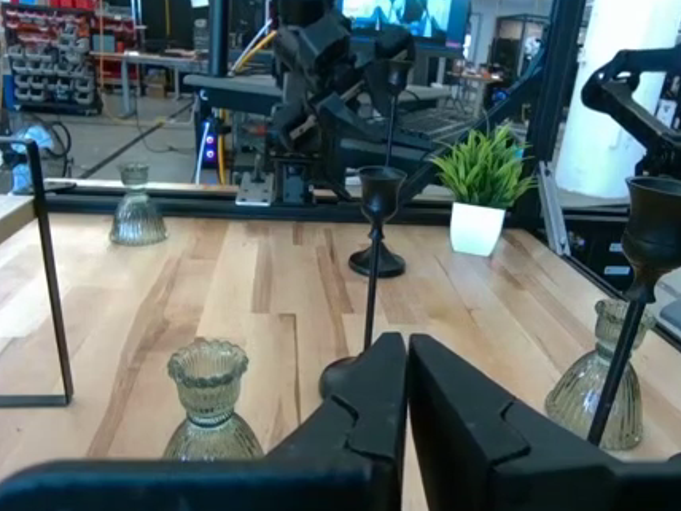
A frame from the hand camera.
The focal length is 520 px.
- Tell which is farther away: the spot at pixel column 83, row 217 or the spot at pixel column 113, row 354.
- The spot at pixel column 83, row 217 lies farther out.
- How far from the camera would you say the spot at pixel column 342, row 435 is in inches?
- 2.5 inches, roughly.
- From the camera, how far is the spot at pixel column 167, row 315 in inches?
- Around 18.2 inches.
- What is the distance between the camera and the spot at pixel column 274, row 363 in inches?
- Approximately 16.3 inches.
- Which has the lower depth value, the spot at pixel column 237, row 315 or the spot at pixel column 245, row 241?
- The spot at pixel column 237, row 315.
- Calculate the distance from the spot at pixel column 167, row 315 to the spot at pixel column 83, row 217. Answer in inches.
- Approximately 9.8 inches.
